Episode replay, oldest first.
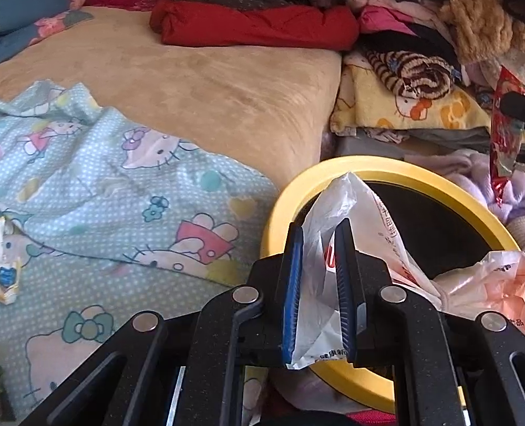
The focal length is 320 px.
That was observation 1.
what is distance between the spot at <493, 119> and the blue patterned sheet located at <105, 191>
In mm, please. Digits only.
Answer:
341
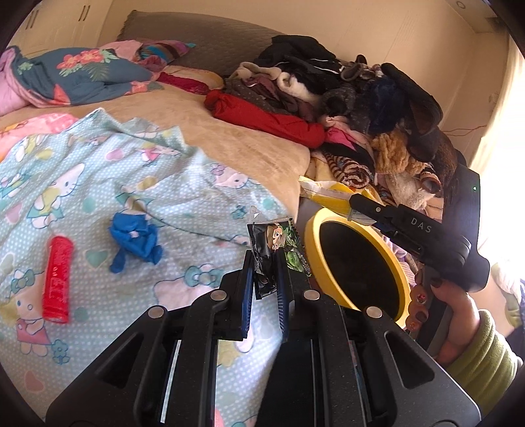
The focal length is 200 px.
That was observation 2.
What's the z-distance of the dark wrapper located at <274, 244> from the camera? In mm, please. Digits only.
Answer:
120
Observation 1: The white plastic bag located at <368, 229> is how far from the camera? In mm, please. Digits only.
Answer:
124
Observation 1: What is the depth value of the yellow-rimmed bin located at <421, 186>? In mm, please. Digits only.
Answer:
333
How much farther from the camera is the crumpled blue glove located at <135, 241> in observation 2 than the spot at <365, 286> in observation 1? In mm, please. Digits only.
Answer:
96
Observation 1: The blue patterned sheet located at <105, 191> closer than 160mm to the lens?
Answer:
nope
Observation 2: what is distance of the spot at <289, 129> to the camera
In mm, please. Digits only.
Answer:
778
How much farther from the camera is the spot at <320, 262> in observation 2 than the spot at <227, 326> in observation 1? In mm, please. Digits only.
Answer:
176
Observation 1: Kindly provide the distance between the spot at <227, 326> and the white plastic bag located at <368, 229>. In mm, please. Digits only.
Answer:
75
